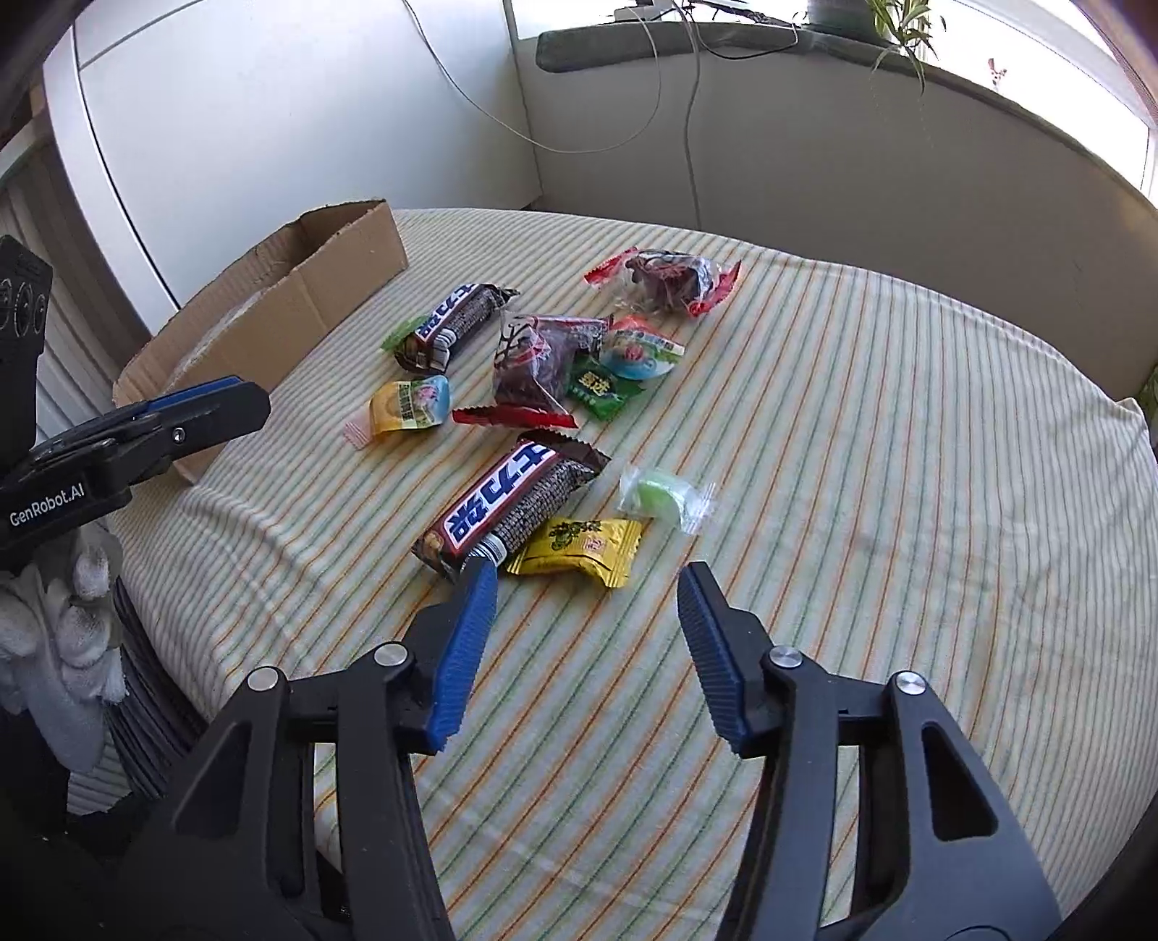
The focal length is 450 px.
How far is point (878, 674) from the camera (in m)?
0.110
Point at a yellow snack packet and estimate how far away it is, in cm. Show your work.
Position in the image: (597, 547)
Edges: (528, 540), (634, 555)
Apparent size = sqrt((634 - 528)^2 + (555 - 540)^2) = 107 px
True size ≈ 3.8 cm
Depth = focal length * true size / apparent size = 450 * 3.8 / 107 = 16.0 cm
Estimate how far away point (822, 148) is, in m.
0.412
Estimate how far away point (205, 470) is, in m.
0.215
